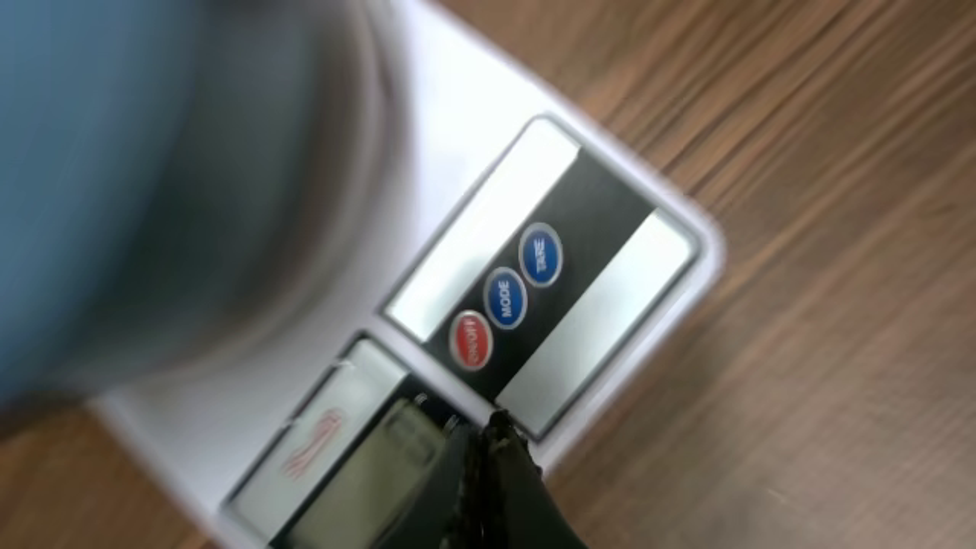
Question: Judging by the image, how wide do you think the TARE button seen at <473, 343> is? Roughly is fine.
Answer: approx. 0.01 m

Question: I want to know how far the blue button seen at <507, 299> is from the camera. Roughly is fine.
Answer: approx. 0.13 m

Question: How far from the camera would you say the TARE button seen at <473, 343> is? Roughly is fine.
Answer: approx. 0.13 m

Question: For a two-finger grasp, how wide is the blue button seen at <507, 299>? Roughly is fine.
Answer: approx. 0.01 m

